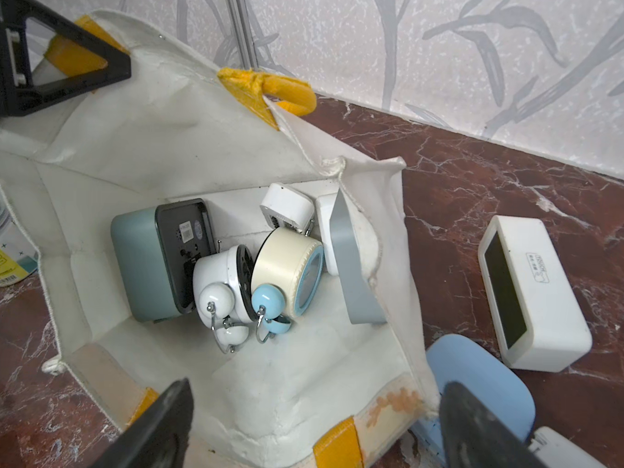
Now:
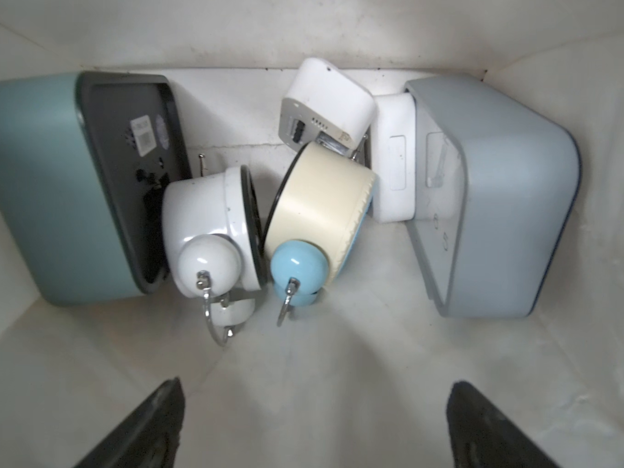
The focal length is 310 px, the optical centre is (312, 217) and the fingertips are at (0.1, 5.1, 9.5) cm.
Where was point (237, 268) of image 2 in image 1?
[232, 301]
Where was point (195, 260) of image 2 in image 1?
[207, 296]
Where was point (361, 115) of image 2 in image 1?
[302, 211]
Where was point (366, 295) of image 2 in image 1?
[325, 325]
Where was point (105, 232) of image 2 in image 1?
[164, 280]
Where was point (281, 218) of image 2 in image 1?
[257, 272]
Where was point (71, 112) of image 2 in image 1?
[153, 223]
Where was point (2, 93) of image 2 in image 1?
[125, 218]
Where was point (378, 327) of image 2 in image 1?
[328, 344]
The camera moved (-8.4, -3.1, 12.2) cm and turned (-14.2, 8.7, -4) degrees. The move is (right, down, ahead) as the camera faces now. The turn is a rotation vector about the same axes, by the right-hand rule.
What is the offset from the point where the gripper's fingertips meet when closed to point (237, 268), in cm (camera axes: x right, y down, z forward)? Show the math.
In image 1: (232, 301)
Lens distortion: small
With the camera's turn undone = (232, 301) rotated by (14.2, -8.7, 4) degrees = (180, 217)
Parallax in x = 180 − 237 = -57 px
Pixels from centre = 180 − 312 = -132 px
Depth = (focal length × move right − pixels from centre × move ahead) / parallax = (310 × (-8.4) − (-132) × 12.2) / (-57) = (-2604 − (-1610.4)) / (-57) = -993.6 / (-57) = 17.4 cm
Right of the camera ≈ -4.2 cm
Down from the camera ≈ 2.6 cm
From the fingertips = (right, down, depth) − fingertips = (-4.2, 2.6, 17.4) − (0.1, 5.1, 9.5) = (-4.3, -2.5, 7.9) cm
Is that point where the fingertips would close? no
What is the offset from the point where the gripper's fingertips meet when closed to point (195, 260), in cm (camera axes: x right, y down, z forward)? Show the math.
In image 1: (207, 296)
Lens distortion: small, but non-square pixels can throw off triangulation
Estimated depth ≈ 16.4 cm
Right of the camera ≈ -6.2 cm
Down from the camera ≈ 2.1 cm
From the fingertips = (right, down, depth) − fingertips = (-6.2, 2.1, 16.4) − (0.1, 5.1, 9.5) = (-6.3, -3.0, 6.9) cm
Is that point where the fingertips would close? no
